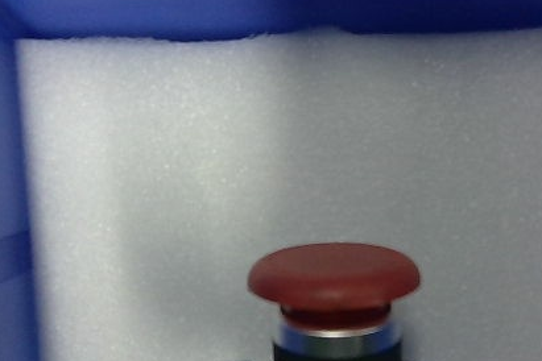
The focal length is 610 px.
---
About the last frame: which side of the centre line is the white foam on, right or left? Right
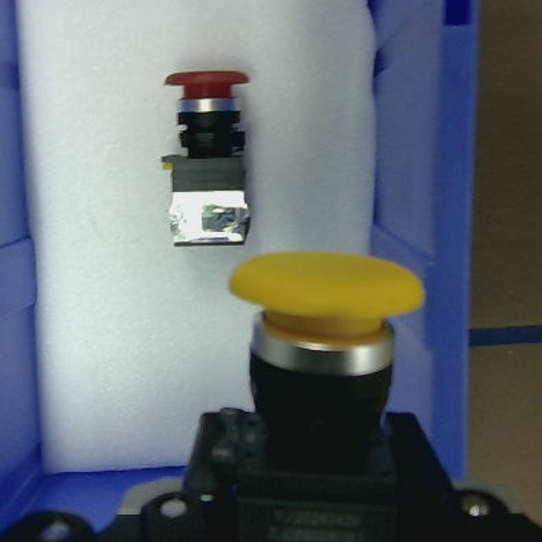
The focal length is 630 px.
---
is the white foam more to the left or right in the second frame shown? Left
